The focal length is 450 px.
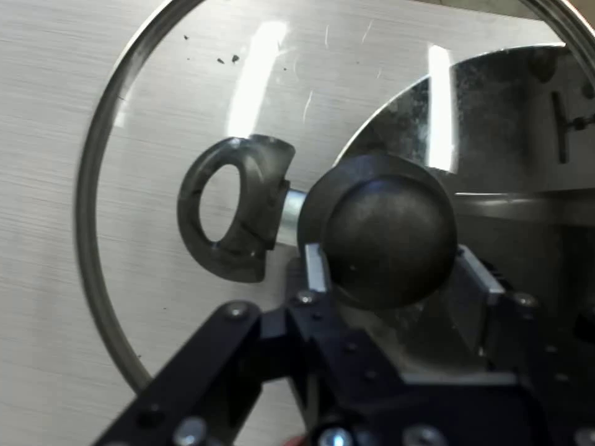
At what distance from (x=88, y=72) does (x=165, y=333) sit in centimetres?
21.2

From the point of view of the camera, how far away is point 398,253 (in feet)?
0.489

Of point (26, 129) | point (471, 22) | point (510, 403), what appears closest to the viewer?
point (510, 403)

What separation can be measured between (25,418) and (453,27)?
453 millimetres

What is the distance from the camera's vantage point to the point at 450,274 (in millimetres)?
160

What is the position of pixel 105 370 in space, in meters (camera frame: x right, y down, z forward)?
(-0.154, 0.118, 0.366)

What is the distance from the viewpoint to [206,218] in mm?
354

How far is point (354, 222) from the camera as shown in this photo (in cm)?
15.1

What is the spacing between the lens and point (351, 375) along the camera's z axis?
0.089 meters

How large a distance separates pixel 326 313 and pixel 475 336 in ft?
0.172

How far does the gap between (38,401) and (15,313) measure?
0.074 metres

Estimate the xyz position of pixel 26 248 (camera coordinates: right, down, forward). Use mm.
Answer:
(-215, 20, 364)

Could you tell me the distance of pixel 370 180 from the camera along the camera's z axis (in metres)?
0.156

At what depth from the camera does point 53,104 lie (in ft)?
1.166

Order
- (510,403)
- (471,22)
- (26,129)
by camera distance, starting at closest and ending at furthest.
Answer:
(510,403) → (471,22) → (26,129)

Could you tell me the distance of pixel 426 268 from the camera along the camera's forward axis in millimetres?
150

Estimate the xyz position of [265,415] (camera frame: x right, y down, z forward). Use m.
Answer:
(-0.025, 0.153, 0.360)

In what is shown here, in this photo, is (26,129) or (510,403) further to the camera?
(26,129)

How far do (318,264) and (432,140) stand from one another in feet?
0.284

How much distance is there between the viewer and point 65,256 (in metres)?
0.362

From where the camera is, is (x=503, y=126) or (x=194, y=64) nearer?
(x=503, y=126)

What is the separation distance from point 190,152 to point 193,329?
139mm
